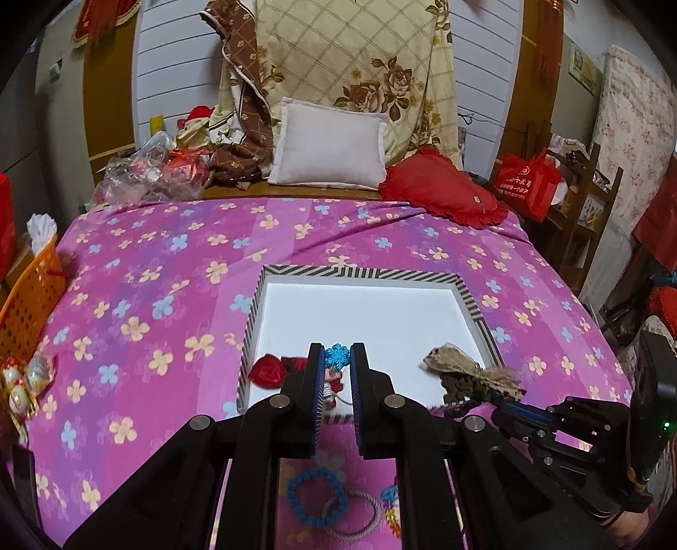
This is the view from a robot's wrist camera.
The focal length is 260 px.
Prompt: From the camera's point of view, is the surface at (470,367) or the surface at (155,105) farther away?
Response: The surface at (155,105).

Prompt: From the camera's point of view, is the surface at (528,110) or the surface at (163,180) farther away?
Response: The surface at (528,110).

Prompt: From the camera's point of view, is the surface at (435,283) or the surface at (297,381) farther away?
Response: The surface at (435,283).

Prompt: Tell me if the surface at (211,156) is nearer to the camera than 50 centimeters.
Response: No.

